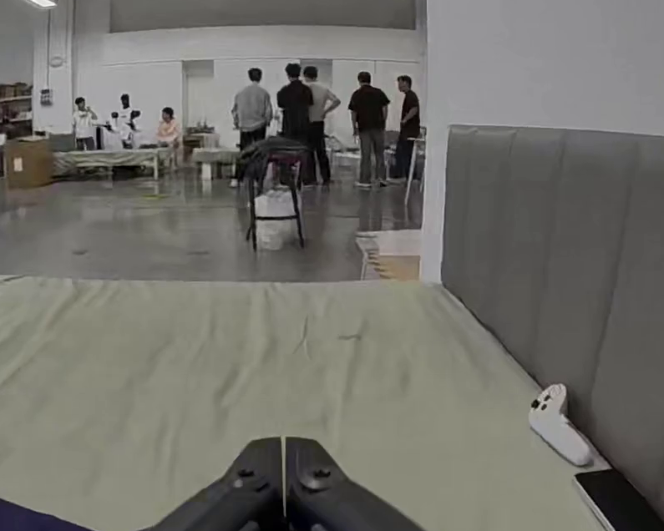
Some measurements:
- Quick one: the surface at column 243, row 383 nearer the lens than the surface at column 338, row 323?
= Yes.
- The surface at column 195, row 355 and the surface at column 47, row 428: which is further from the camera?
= surface at column 195, row 355
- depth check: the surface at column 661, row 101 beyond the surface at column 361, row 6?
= No.
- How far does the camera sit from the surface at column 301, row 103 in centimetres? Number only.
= 612.5
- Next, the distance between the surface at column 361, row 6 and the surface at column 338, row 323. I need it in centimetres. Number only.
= 758.3
